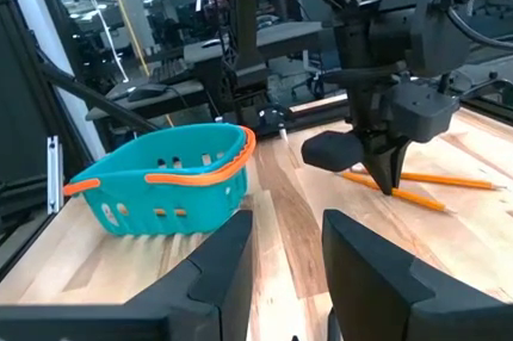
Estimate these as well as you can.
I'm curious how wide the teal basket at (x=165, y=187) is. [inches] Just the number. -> 9.5
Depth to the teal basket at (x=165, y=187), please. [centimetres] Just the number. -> 46.1
